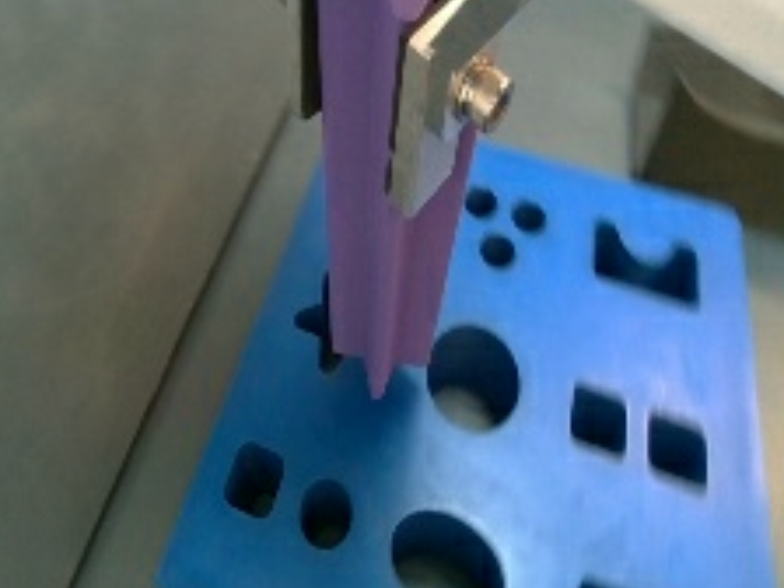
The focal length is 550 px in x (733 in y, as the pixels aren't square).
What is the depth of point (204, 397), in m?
0.31
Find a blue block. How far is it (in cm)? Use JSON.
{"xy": [596, 334], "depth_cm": 26.0}
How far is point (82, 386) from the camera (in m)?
0.28
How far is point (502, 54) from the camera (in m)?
0.44
